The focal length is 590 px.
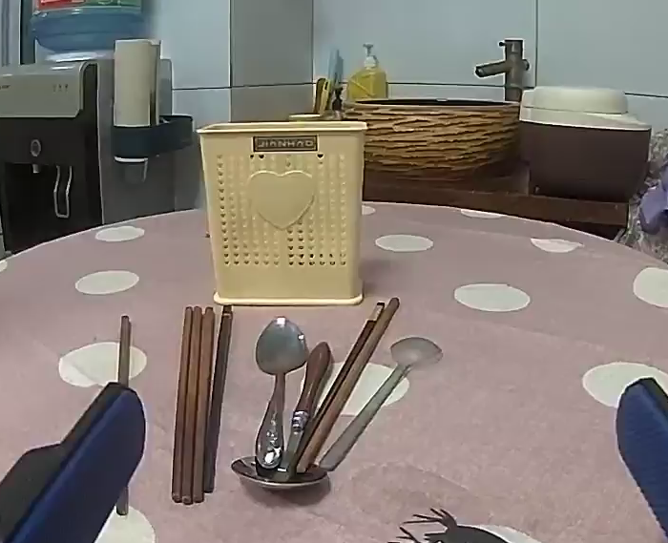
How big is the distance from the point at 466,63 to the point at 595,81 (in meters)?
0.330

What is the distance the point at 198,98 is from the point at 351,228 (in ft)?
2.853

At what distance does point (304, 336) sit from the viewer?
46.4 centimetres

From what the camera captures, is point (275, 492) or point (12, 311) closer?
point (275, 492)

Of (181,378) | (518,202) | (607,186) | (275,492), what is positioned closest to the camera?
(275,492)

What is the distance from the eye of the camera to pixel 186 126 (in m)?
1.177

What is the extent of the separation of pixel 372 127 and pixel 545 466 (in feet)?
2.892

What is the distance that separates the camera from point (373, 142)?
43.32 inches

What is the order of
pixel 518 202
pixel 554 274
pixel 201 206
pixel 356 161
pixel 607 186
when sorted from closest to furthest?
1. pixel 356 161
2. pixel 554 274
3. pixel 607 186
4. pixel 518 202
5. pixel 201 206

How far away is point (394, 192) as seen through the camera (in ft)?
3.459

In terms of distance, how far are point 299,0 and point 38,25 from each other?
2.212 feet

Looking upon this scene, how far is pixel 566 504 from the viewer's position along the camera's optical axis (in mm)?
259

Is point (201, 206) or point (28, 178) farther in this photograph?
point (201, 206)

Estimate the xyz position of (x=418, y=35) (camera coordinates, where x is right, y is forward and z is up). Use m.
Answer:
(0.211, 1.401, 0.599)

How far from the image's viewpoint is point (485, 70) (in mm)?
1229

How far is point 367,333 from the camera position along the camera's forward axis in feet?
1.506

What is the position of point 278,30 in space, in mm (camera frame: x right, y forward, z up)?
(-143, 1341, 583)

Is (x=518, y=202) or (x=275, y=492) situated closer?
(x=275, y=492)

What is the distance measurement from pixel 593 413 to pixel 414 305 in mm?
215

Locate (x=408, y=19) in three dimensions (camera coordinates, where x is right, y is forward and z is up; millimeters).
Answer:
(186, 1397, 643)

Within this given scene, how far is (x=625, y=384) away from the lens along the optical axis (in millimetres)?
363

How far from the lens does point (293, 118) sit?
1.428 metres

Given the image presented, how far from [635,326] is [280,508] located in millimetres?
337
